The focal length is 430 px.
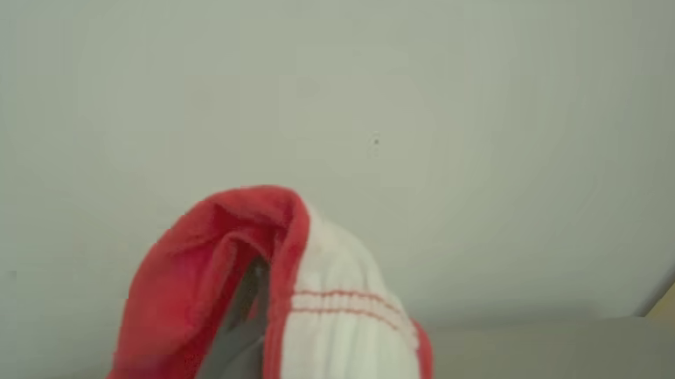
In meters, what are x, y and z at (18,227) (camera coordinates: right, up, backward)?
(-0.311, -0.034, -0.386)

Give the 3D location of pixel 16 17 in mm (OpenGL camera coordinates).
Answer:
(-243, 132, -316)

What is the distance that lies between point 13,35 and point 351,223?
0.37 m

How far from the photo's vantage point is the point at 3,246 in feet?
1.28

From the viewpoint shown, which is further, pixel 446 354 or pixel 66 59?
pixel 446 354

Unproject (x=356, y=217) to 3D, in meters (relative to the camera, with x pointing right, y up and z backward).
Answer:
(0.025, -0.033, -0.517)

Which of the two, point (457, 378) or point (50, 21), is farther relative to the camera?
point (457, 378)

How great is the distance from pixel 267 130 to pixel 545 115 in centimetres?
32.9

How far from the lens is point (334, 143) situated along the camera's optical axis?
0.46m

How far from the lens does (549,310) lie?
76.7cm

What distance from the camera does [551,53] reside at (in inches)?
19.37

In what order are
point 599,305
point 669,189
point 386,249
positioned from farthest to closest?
point 599,305
point 669,189
point 386,249

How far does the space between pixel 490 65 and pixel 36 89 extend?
16.94 inches

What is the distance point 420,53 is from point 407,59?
1.3 centimetres

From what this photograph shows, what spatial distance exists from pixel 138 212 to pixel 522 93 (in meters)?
0.44

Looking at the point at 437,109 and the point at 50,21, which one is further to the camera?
the point at 437,109

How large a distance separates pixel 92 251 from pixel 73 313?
0.308ft

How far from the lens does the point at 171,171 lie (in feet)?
1.36

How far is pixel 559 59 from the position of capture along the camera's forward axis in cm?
50.0

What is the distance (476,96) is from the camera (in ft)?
1.60

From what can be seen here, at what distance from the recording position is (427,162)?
51.3 centimetres

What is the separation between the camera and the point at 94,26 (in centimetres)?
33.8

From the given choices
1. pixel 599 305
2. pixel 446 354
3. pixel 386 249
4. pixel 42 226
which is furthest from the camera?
pixel 599 305
